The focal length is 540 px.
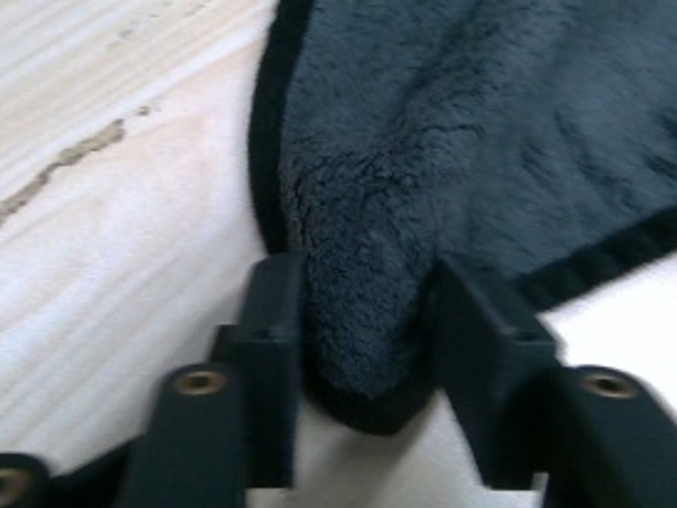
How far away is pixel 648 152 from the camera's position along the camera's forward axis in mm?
123

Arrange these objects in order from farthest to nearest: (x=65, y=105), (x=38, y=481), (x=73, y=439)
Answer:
(x=65, y=105)
(x=73, y=439)
(x=38, y=481)

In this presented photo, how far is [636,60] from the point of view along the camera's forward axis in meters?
0.135

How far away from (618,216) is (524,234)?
2.1cm

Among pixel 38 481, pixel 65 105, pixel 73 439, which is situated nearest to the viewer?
pixel 38 481

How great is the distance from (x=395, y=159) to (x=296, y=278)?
0.112 ft

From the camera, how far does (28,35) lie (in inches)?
5.49

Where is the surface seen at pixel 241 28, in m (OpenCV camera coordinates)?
(-0.026, -0.061, 0.144)

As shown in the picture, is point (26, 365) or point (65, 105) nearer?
point (26, 365)

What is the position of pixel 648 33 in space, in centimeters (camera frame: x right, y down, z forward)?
(7.9, -5.6, 13.9)

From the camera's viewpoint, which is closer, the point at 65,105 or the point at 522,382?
the point at 522,382

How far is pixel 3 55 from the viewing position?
137 mm

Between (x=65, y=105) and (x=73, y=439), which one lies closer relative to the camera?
(x=73, y=439)

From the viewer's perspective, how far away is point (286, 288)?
84 mm

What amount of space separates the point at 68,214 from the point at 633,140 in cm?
13.0

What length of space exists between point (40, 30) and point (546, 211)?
0.442 feet

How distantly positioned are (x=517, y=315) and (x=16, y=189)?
0.113m

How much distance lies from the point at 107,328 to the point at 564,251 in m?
0.095

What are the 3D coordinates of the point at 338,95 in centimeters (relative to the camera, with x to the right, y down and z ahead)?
(0.0, -3.6, 12.4)

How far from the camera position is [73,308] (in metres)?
0.114

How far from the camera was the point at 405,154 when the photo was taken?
107 millimetres

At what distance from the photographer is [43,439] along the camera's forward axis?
0.341 feet

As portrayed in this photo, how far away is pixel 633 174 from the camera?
4.69 inches
